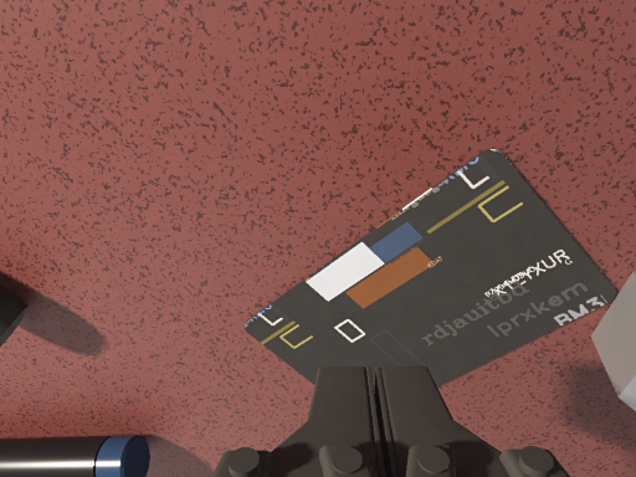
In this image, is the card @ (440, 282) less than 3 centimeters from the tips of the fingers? no
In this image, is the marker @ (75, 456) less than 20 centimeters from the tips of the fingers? yes
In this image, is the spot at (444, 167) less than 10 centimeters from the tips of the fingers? yes
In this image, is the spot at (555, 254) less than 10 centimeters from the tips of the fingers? yes
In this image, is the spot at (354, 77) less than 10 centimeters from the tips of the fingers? yes
